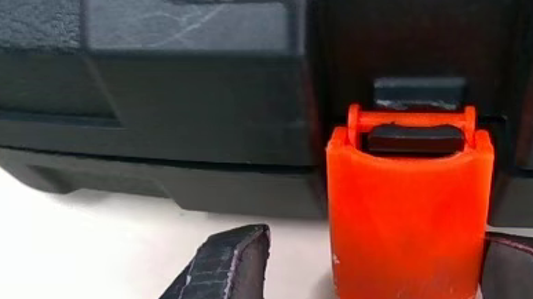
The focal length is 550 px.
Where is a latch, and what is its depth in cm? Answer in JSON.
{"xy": [405, 221], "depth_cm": 9.9}
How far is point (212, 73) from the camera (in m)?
0.09
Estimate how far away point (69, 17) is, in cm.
9.1
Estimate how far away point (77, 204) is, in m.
0.14
